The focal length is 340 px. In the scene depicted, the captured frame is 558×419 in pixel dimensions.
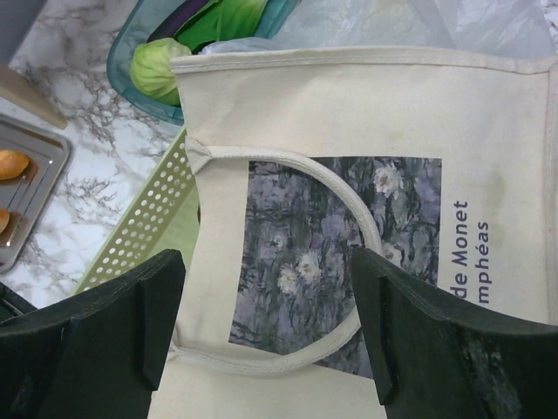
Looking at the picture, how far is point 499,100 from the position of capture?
0.868ft

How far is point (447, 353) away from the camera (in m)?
0.071

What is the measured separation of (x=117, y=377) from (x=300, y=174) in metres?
0.224

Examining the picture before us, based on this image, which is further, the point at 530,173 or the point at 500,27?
the point at 500,27

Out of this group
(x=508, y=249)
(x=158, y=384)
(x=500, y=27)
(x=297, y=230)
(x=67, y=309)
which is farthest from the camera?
(x=500, y=27)

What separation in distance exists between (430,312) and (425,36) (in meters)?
0.288

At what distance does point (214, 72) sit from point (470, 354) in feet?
0.903

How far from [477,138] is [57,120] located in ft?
2.187

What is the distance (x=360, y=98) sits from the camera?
0.917ft

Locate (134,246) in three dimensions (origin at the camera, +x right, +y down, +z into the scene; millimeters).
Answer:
(-204, 49, 473)

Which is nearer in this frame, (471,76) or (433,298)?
(433,298)

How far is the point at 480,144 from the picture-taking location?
0.846ft

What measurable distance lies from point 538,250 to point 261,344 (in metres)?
0.225

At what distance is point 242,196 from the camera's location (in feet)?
1.066

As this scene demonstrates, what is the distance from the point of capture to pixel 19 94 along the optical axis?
0.557 m

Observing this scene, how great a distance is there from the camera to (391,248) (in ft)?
0.834

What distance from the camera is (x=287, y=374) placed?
0.272 meters

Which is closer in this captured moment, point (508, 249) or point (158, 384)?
point (158, 384)

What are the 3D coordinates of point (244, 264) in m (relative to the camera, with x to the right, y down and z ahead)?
(-0.034, 0.049, 0.317)

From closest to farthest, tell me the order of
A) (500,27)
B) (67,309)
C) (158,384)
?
1. (67,309)
2. (158,384)
3. (500,27)

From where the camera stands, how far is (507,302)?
23.1 cm

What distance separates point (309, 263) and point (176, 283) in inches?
6.47

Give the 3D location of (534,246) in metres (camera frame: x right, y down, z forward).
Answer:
(0.183, 0.025, 0.244)
